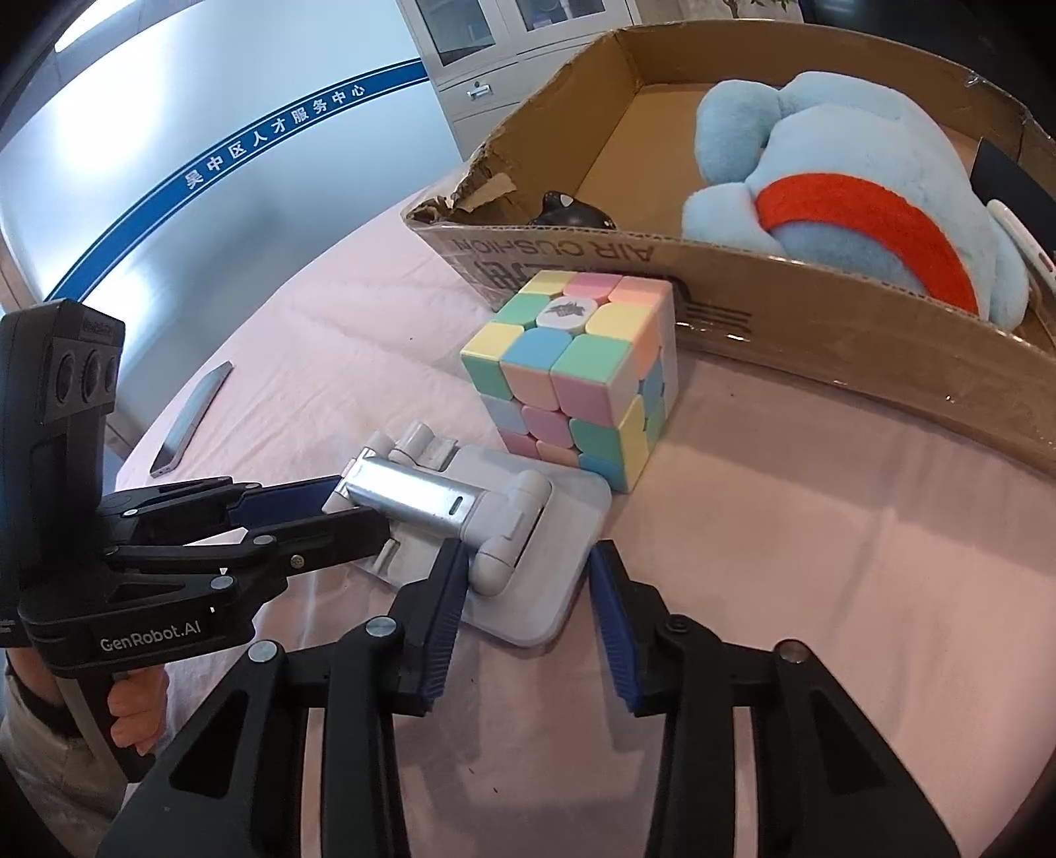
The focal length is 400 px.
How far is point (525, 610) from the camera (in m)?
0.112
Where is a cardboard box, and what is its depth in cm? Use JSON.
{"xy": [606, 132], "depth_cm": 26.6}
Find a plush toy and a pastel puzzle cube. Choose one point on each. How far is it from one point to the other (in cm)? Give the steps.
Plush toy: at (790, 200), depth ≈ 9.7 cm
Pastel puzzle cube: at (573, 370), depth ≈ 11.0 cm
Gap in the image plane ≈ 9.7 cm
Depth gap = 11.0 - 9.7 = 1.3 cm
Distance = √(gap in the image plane² + depth gap²) = √(9.7² + 1.3²) = 9.8 cm
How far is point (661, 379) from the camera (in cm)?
13.6
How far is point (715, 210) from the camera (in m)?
0.115
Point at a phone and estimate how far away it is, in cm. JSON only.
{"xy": [196, 406], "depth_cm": 33.0}
